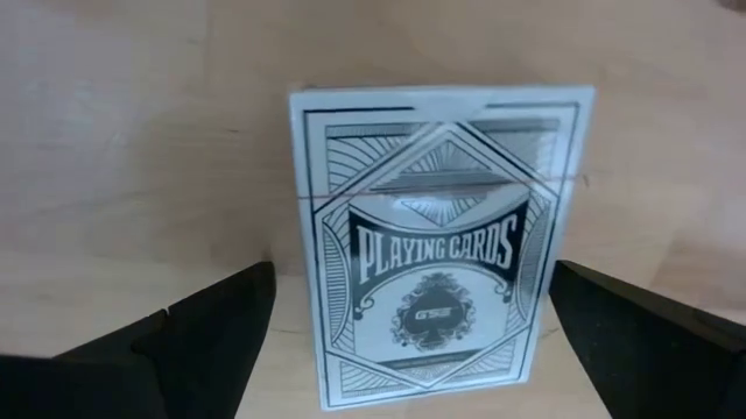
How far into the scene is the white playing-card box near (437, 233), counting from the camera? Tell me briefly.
The z-distance from the camera to the white playing-card box near (437, 233) is 9.3 centimetres.
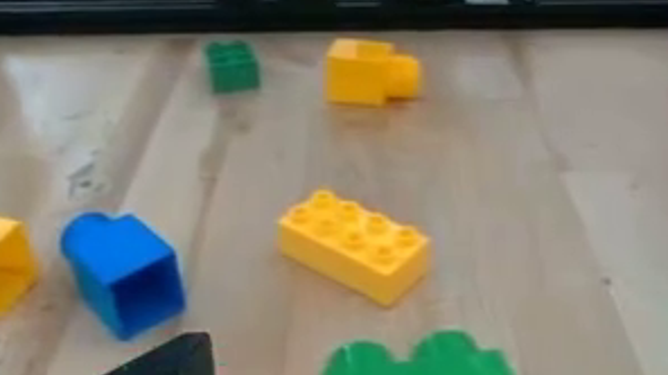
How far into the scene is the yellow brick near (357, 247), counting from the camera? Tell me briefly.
The z-distance from the camera to the yellow brick near (357, 247) is 31.6 centimetres.
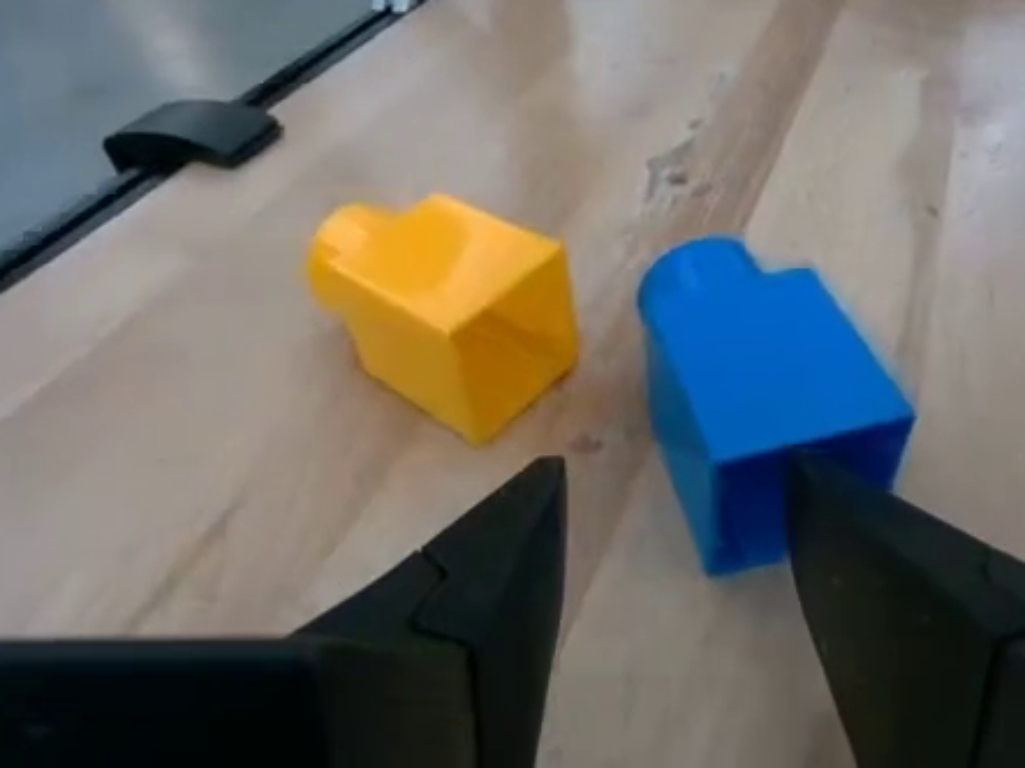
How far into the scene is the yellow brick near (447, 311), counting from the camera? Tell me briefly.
The z-distance from the camera to the yellow brick near (447, 311) is 13.4 centimetres.
